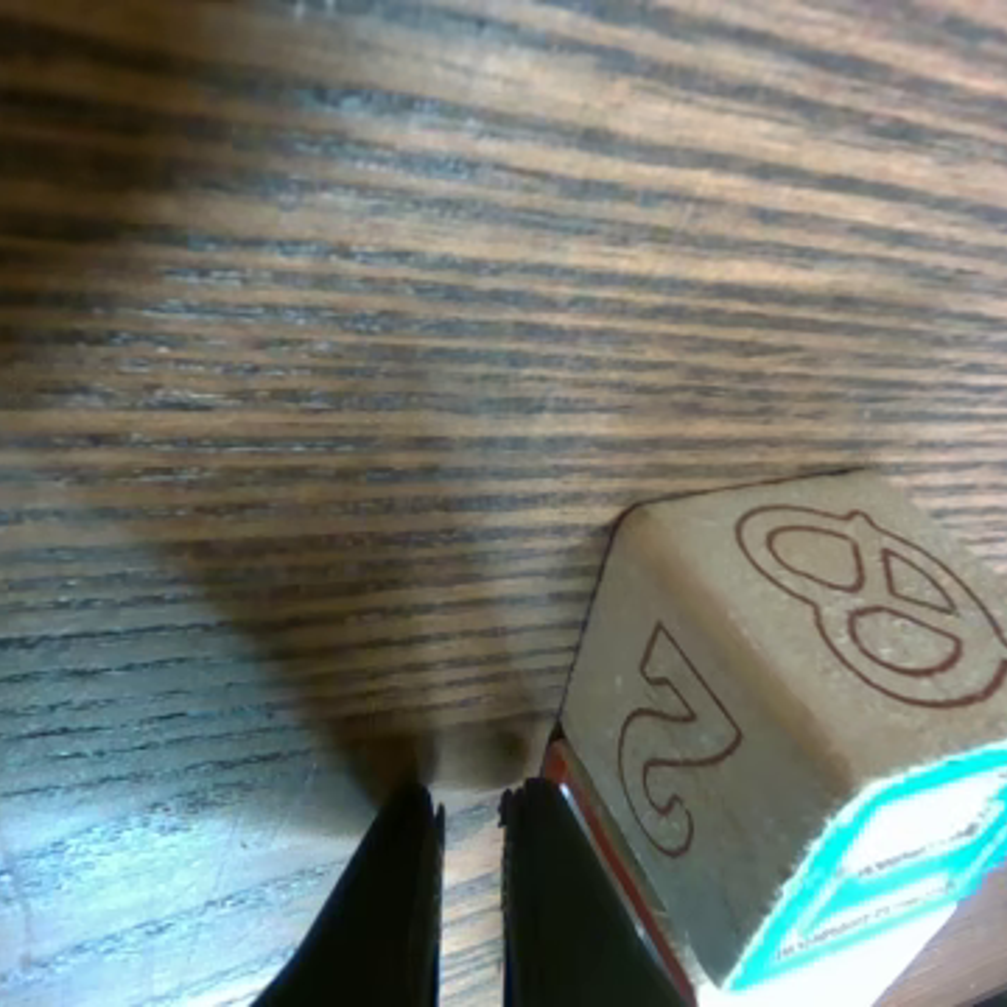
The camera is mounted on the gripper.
Planning a pinch grasp: is the block at column 837, row 714 narrower than the 0.02 metres finger gap? Return a boolean. -> false
